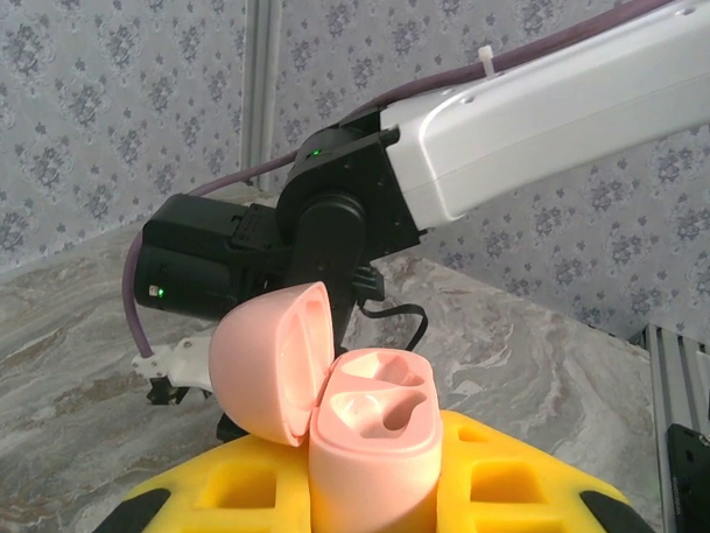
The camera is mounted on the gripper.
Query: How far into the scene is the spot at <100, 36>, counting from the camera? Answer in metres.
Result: 0.53 meters
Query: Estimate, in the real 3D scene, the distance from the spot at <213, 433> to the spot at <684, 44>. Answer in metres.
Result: 0.41 meters
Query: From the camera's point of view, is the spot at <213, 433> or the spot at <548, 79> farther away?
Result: The spot at <213, 433>
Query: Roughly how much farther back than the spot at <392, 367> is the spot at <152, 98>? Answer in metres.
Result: 0.55 meters
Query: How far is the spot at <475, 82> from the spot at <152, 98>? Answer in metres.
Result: 0.57 meters
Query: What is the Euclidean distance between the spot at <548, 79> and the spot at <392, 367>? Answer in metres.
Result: 0.15 meters
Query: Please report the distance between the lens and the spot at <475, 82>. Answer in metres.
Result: 0.19 meters
